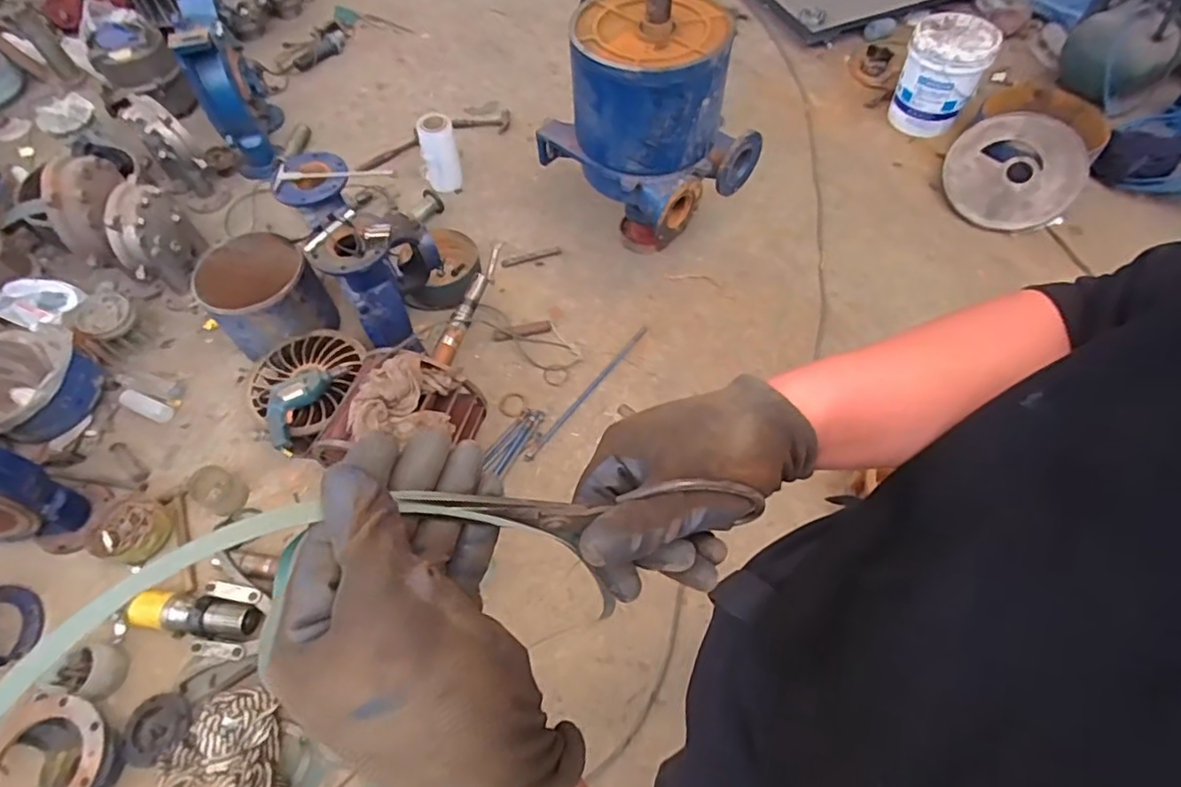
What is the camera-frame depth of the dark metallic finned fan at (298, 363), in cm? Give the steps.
Opposite edges: (350, 336), (291, 432)
Real size parallel to the image plane ≈ 30.8 cm
Apparent size = √((350 − 291)² + (432 − 336)²) = 113 px
Focal length ≈ 610 px
Depth = focal length × real size ÷ apparent size = 610 × 30.8 ÷ 113 = 166.3 cm
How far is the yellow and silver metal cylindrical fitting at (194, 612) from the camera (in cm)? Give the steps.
Opposite edges: (125, 608), (261, 625)
Real size parallel to the image plane ≈ 31.9 cm
Apparent size = √((261 − 125)² + (625 − 608)²) = 137 px
Depth = focal length × real size ÷ apparent size = 610 × 31.9 ÷ 137 = 142.0 cm
